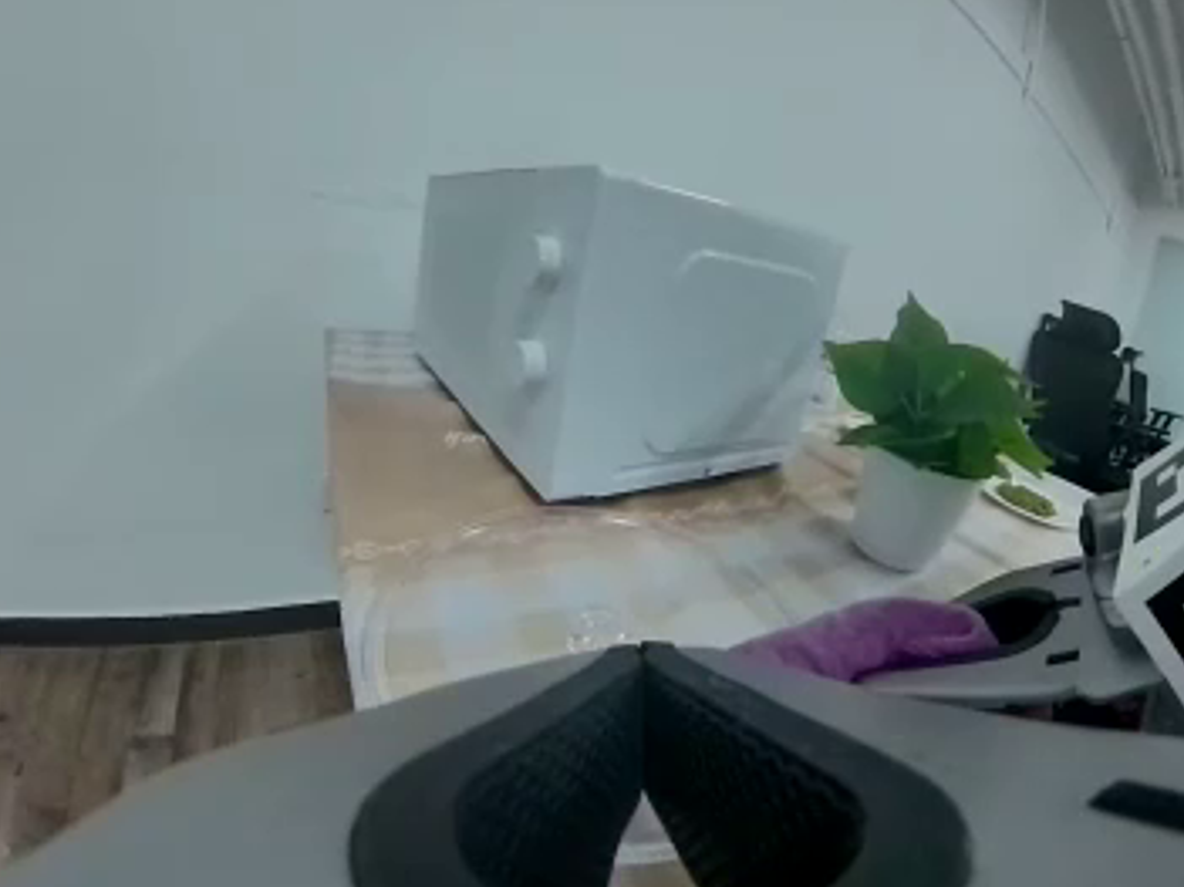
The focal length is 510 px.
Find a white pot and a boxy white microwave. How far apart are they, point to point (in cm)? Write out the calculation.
White pot: at (909, 521), depth ≈ 37.9 cm
Boxy white microwave: at (622, 372), depth ≈ 36.9 cm
Gap across the image ≈ 26.2 cm
Depth gap = 37.9 - 36.9 = 1.0 cm
Straight-line distance = √(gap across the image² + depth gap²) = √(26.2² + 1.0²) = 26.2 cm
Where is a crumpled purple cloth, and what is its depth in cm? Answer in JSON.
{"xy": [848, 639], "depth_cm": 20.7}
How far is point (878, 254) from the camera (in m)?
1.64
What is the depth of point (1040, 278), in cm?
260.8
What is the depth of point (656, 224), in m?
0.34
